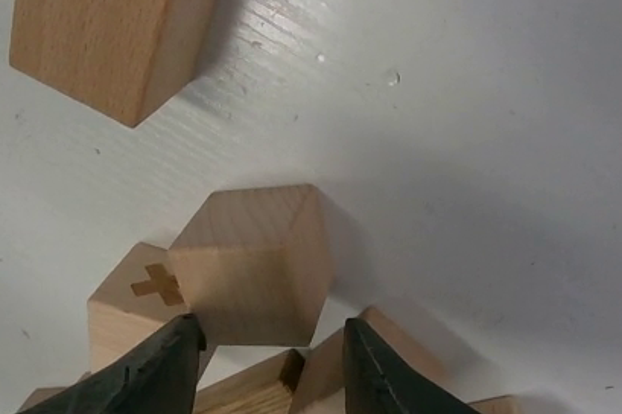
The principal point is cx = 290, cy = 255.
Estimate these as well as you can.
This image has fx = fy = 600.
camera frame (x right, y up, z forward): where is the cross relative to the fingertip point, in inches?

(-1.2, 0.4, 0.7)

